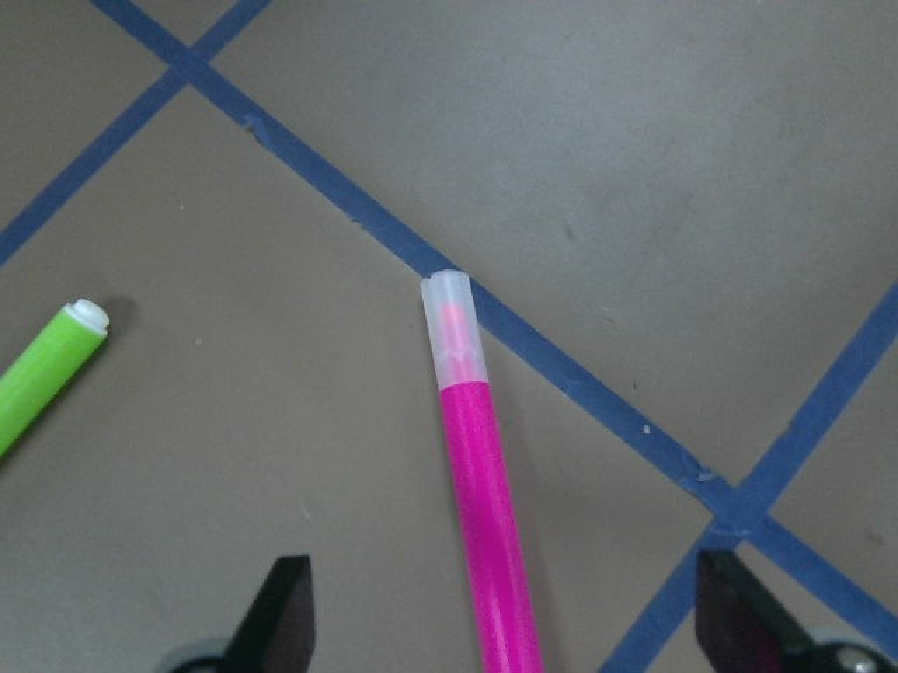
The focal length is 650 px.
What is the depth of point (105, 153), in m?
0.23
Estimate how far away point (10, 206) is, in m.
0.23
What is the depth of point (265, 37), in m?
0.24
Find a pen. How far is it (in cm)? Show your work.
Location: (497, 575)
Endpoints: (454, 477), (504, 469)
Size in pixels = √((504 - 454)² + (477 - 469)²) = 51 px
Real size ≈ 1.5 cm
Depth = focal length × real size / size in pixels = 650 × 1.5 / 51 = 19.1 cm
